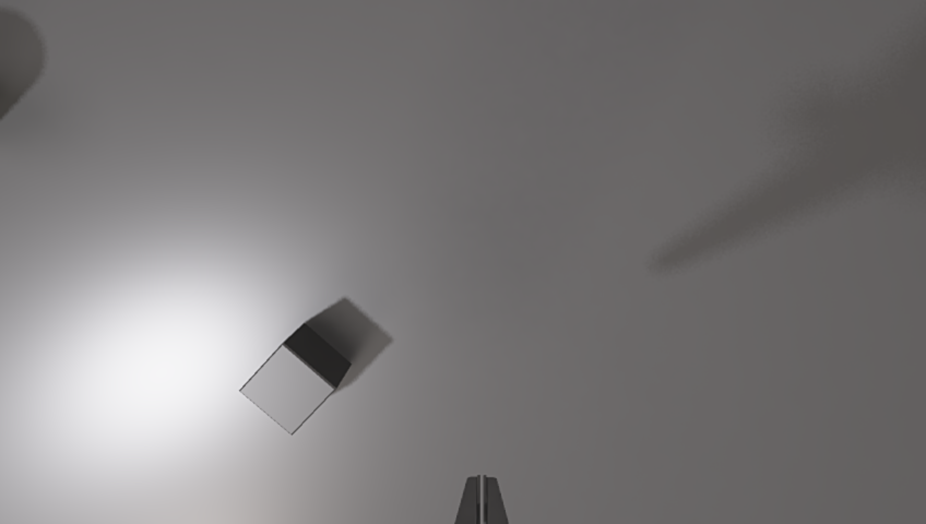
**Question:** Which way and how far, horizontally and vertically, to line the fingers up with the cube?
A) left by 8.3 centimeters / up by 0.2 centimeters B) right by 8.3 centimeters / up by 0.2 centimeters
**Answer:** A)

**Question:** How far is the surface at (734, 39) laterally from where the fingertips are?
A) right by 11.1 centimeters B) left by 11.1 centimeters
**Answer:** A)

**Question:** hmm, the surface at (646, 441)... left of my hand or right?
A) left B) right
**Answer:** B)

